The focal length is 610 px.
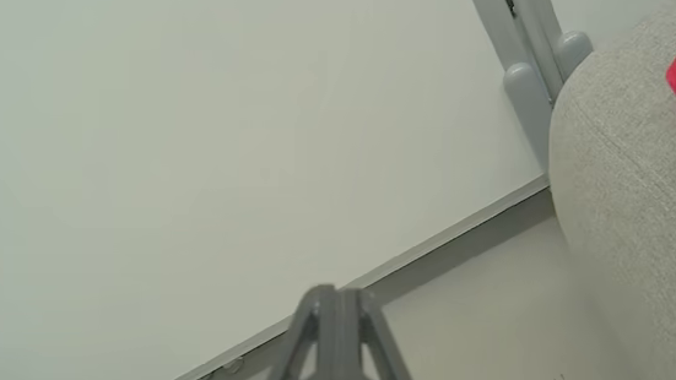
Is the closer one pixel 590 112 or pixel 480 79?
pixel 590 112

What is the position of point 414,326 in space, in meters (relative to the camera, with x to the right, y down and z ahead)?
(0.106, 0.191, 0.825)

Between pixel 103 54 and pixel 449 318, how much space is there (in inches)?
21.33

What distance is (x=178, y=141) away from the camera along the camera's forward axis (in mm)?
744

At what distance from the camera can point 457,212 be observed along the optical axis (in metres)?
0.83

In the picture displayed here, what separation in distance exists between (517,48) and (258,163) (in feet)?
1.12

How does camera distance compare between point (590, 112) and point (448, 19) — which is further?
point (448, 19)

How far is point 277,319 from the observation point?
87.3cm

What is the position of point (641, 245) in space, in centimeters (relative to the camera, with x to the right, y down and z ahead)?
(16.6, 3.1, 33.2)

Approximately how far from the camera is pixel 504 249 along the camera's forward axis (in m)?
0.85

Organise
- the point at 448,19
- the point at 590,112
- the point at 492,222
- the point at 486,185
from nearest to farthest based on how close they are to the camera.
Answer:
1. the point at 590,112
2. the point at 448,19
3. the point at 486,185
4. the point at 492,222

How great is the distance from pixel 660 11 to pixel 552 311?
399 mm

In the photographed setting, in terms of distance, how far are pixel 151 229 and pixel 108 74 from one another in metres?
0.21

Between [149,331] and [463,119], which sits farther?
[149,331]

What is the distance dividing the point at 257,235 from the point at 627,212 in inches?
21.29

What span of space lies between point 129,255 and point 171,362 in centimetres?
19.6

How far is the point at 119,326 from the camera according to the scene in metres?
0.85

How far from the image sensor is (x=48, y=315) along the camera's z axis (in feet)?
2.73

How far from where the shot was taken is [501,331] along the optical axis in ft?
2.42

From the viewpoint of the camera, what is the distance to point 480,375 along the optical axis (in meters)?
0.70

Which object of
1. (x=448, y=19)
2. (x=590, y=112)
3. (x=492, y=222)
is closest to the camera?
(x=590, y=112)

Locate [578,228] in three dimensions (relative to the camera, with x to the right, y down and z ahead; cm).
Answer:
(17.0, 2.8, 43.1)

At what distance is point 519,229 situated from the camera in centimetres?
86.6
